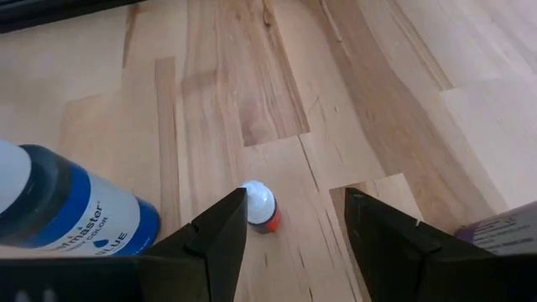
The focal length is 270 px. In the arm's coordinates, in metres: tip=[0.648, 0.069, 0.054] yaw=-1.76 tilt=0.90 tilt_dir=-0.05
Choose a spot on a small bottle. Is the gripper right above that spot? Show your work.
Small bottle: pixel (70, 215)
Spot straight below the gripper: (306, 228)
Offset right in the image ≈ -0.082 m
Offset up in the image ≈ -0.010 m, ignoring height (the point only appears above the landing spot because of the viewpoint)
Image right, in the arm's axes = (cos(yaw), sin(yaw)) = (cos(-1.76), sin(-1.76)) = (-0.188, -0.982)
Image up, in the arm's axes = (-sin(yaw), cos(yaw)) = (0.982, -0.188)
Move = offset right * image right + offset up * image up = -0.082 * (-0.188, -0.982) + (-0.010) * (0.982, -0.188) = (0.006, 0.082) m
Goal = tip + move = (0.648, 0.069) + (0.006, 0.082) = (0.654, 0.151) m
Distance to move = sqrt(0.006^2 + 0.082^2) = 0.082 m
Lined up (within 0.02 m)? 0.082 >= 0.02, so no
